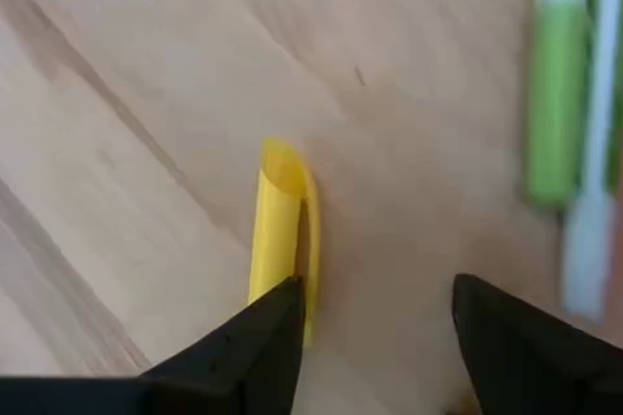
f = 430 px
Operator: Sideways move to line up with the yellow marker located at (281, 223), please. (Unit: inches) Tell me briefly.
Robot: Estimate: 1.0 in to the left.
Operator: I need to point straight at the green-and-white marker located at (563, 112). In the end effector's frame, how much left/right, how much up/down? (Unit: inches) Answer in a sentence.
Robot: It's 1.7 in to the right and 1.7 in up.
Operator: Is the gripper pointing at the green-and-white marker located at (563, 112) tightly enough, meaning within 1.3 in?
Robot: No.
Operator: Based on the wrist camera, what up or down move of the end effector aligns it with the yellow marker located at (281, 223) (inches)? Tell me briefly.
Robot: Around 0.6 in up, I think.
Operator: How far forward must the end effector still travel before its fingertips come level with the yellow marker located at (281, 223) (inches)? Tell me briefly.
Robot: About 0.4 in.
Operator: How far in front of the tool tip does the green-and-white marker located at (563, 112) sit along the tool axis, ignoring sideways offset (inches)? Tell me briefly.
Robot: 0.2 in more.
